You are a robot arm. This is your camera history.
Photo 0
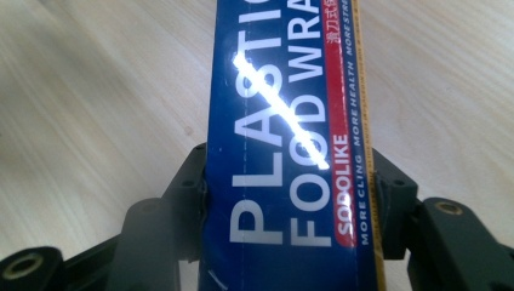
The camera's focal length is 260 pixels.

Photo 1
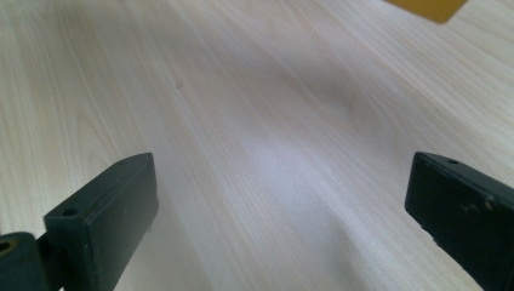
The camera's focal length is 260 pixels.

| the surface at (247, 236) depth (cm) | 15.5 |
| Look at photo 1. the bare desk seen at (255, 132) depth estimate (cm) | 18.4 |
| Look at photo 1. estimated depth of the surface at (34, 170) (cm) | 19.0 |
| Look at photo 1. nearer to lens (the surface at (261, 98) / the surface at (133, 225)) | surface at (133, 225) |
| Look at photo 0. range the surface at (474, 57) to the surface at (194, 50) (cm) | 17.9 |
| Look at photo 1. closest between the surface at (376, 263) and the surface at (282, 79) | surface at (376, 263) |
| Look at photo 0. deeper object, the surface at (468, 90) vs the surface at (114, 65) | surface at (114, 65) |
